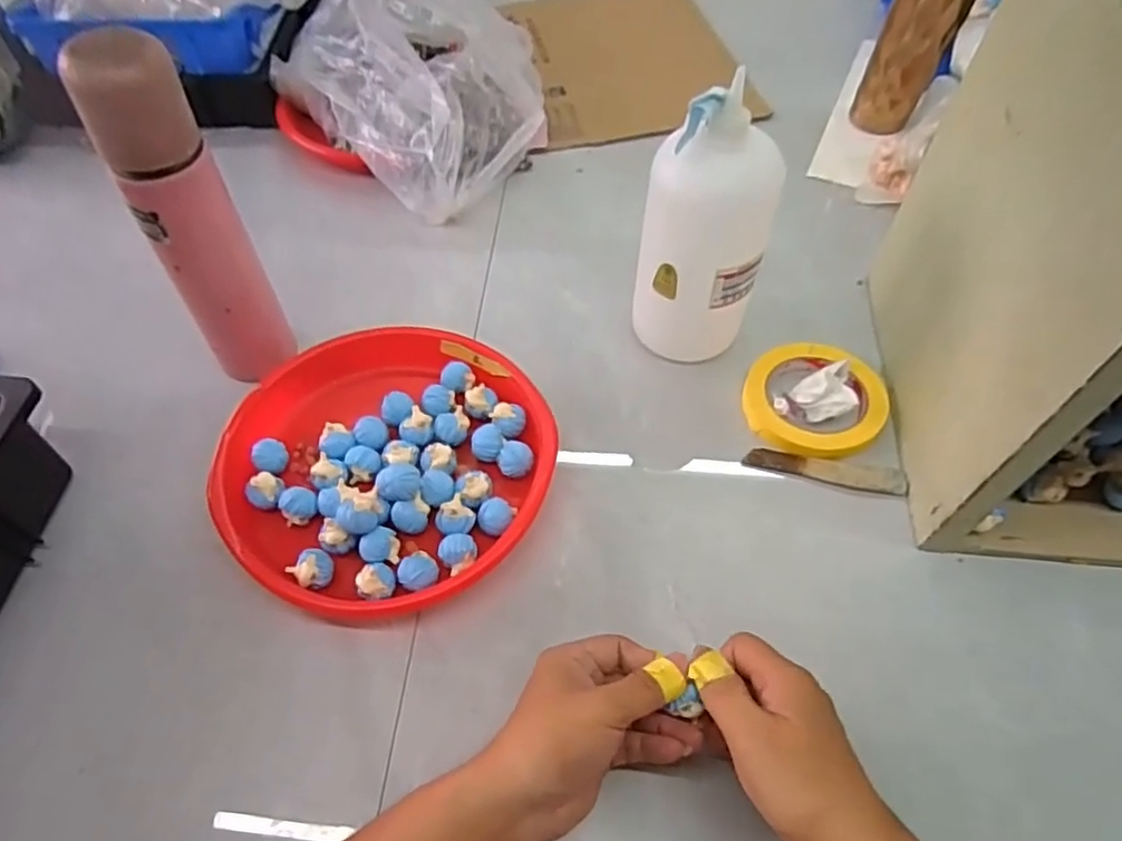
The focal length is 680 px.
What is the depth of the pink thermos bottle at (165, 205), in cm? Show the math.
Endpoints: (95, 30), (267, 375)
True span: about 28.0 cm
Apparent span = sqrt((267 - 95)^2 + (375 - 30)^2) = 385 px
Distance from the camera = focal length * true span / apparent span = 680 * 28.0 / 385 = 49.5 cm
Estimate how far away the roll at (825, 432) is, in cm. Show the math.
Endpoints: (741, 400), (890, 400)
True span: about 12.2 cm
Apparent span = 890 - 741 = 149 px
Distance from the camera = focal length * true span / apparent span = 680 * 12.2 / 149 = 55.7 cm
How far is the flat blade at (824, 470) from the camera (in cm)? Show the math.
Endpoints: (747, 453), (906, 485)
True span: about 12.5 cm
Apparent span = sqrt((906 - 747)^2 + (485 - 453)^2) = 162 px
Distance from the camera = focal length * true span / apparent span = 680 * 12.5 / 162 = 52.5 cm
